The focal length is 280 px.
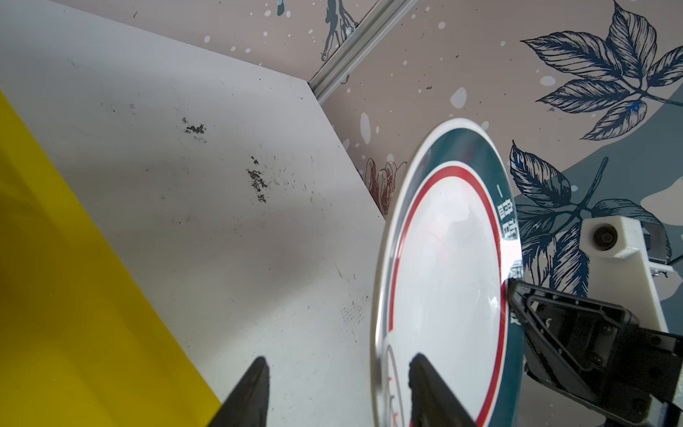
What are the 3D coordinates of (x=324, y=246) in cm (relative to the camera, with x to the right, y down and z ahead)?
(-2.4, 4.4, 40.6)

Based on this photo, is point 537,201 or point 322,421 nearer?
point 322,421

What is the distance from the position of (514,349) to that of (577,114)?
0.421 meters

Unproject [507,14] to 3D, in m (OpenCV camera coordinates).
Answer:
(0.282, -0.315, 0.470)

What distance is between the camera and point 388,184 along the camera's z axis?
642 mm

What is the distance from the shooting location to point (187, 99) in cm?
33.9

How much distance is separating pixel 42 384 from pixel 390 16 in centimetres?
67.3

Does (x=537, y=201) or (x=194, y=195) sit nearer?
(x=194, y=195)

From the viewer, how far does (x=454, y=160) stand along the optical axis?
151 mm

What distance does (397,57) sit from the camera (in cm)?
57.9

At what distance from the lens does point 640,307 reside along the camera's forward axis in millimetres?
214

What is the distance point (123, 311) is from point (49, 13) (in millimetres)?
316

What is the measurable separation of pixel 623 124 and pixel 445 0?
1.144 ft

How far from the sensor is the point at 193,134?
32.4 centimetres

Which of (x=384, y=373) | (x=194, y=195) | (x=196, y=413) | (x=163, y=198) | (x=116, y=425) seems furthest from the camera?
(x=194, y=195)

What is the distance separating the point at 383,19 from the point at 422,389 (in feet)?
2.118

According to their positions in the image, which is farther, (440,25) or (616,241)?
(440,25)

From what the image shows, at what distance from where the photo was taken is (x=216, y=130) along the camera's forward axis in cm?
35.4

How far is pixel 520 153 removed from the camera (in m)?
0.496

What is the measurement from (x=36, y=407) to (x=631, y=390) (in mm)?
346

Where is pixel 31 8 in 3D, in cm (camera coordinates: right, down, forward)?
(-28.8, -17.8, 25.2)

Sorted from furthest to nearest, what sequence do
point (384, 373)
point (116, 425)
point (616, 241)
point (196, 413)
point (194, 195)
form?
point (194, 195), point (616, 241), point (116, 425), point (196, 413), point (384, 373)

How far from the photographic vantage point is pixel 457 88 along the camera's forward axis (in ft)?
1.736
